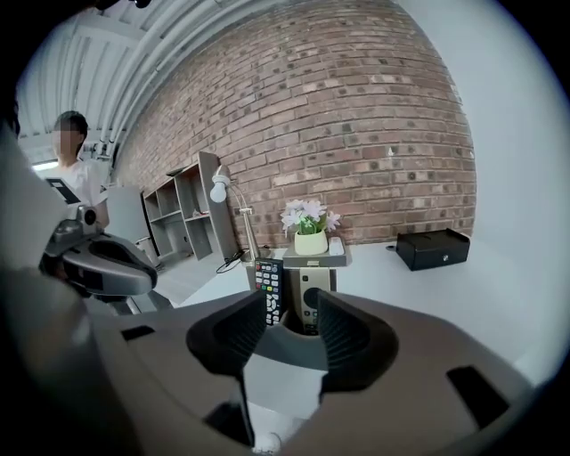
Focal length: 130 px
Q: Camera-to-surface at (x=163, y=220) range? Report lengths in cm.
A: about 99.6 cm
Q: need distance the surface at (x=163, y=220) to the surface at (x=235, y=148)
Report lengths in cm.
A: about 101.9 cm
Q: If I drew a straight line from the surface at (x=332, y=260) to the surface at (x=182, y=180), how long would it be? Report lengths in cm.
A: about 93.8 cm
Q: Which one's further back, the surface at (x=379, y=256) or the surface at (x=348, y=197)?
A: the surface at (x=348, y=197)
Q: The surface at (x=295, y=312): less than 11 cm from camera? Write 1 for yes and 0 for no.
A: 0
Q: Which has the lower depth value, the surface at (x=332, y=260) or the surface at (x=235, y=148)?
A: the surface at (x=332, y=260)
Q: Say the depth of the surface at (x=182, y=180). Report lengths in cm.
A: about 68.5 cm
